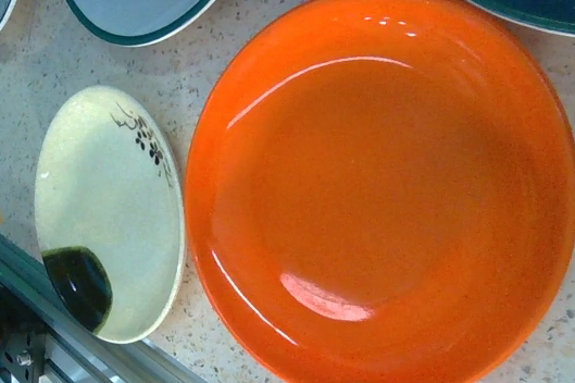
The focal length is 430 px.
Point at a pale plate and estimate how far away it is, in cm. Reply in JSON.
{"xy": [108, 192], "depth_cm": 27.5}
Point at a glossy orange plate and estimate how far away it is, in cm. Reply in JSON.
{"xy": [380, 195], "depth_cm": 16.1}
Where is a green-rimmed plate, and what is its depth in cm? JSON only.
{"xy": [548, 7], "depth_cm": 11.2}
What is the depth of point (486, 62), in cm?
12.1
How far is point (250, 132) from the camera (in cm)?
18.6
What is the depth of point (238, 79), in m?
0.176
